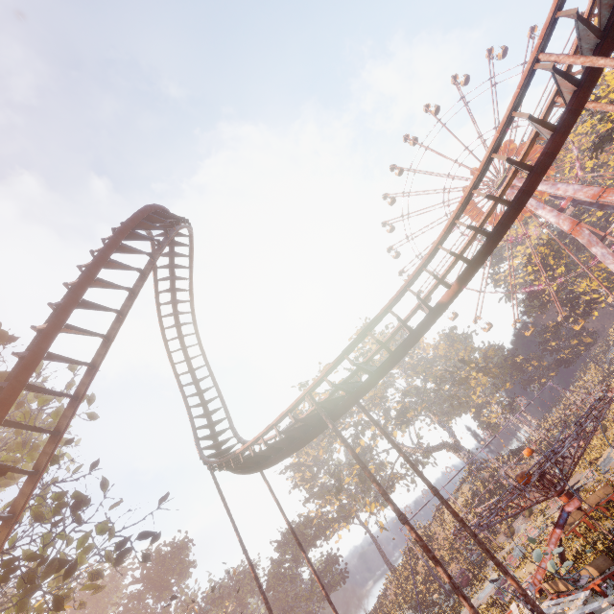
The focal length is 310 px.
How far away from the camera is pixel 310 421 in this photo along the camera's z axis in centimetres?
1033

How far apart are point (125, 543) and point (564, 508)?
19038 mm

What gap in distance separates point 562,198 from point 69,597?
202 ft

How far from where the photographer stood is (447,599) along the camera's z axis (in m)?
25.9

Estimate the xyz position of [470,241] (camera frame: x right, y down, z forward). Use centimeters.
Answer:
(527, -212, 990)

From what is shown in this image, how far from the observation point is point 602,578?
10.3 metres

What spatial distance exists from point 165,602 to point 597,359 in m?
90.3

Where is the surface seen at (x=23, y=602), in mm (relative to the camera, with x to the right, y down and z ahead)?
(-8246, 8581, 8930)

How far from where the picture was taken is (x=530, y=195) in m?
7.85

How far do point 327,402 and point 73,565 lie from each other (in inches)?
355

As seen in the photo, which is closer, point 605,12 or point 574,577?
point 605,12

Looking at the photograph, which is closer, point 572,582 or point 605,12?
point 605,12

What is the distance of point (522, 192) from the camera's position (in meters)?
7.89

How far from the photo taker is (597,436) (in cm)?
3102

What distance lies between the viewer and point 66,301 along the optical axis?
902cm

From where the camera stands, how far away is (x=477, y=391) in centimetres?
6744

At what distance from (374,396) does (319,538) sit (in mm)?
32526

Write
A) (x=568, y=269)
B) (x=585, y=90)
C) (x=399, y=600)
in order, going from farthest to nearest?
(x=568, y=269), (x=399, y=600), (x=585, y=90)

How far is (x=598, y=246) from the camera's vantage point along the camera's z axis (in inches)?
1446

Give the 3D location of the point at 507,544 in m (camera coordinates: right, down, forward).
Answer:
(17.13, 20.34, 26.30)

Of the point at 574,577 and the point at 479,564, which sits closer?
the point at 574,577

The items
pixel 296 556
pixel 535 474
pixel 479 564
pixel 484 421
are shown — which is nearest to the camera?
pixel 535 474

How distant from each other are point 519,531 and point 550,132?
35.4 meters
